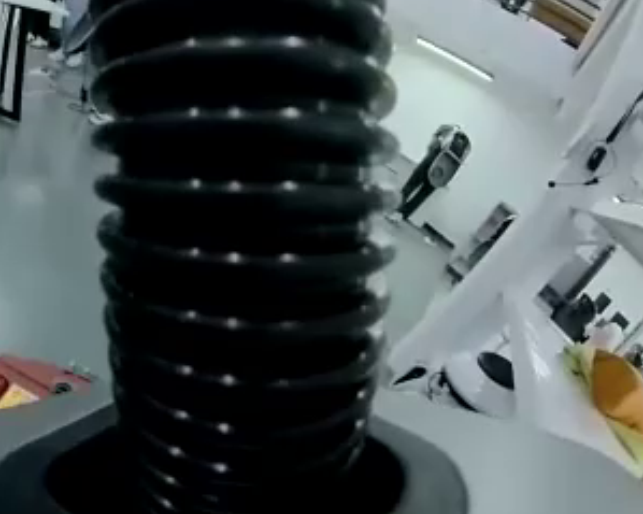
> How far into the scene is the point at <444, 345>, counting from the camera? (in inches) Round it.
61 in
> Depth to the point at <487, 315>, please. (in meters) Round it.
1.45 m
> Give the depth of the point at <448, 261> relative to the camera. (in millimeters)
4489 mm
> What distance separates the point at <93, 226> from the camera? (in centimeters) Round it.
120 cm
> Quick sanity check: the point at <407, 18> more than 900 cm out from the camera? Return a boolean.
false
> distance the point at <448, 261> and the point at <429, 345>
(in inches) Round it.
124 in
